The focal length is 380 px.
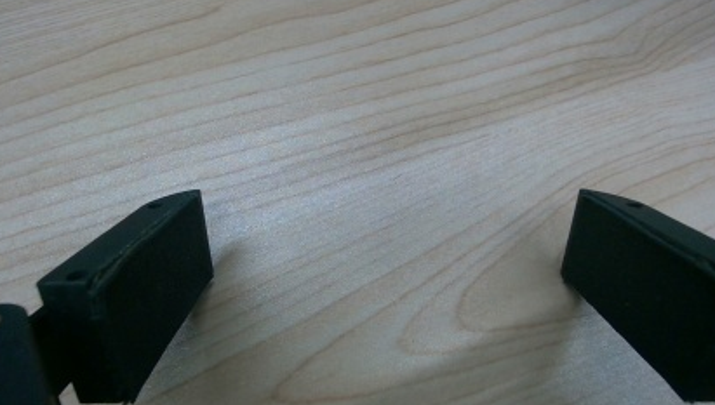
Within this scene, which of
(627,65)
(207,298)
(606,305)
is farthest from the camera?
(627,65)

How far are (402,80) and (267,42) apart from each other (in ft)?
0.180

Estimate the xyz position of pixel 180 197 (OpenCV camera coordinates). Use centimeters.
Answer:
(-4.0, -0.1, 8.5)

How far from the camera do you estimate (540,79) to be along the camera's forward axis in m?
0.139

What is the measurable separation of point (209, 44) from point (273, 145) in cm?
5.5

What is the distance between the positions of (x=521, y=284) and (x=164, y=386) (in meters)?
0.099

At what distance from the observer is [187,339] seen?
10.0cm

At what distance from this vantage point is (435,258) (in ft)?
0.361

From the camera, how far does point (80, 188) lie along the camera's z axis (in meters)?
0.118

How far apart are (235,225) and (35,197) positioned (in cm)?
6.4

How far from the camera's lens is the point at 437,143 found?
12.7cm

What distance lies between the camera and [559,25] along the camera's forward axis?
149mm

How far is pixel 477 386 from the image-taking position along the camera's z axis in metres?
0.096

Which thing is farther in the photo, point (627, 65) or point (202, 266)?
point (627, 65)

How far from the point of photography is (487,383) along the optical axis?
0.096 meters

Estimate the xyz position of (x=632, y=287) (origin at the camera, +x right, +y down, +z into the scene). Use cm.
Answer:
(5.4, 1.7, 7.4)

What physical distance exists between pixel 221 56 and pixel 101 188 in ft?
0.208

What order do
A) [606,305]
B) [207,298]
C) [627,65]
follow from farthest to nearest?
[627,65]
[207,298]
[606,305]

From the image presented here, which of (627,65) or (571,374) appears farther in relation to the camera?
(627,65)

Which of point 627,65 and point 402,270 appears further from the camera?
point 627,65

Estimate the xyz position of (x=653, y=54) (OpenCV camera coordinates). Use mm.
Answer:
(113, -56, 143)

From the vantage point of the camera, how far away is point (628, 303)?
0.245ft

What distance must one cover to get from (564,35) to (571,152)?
0.053 meters
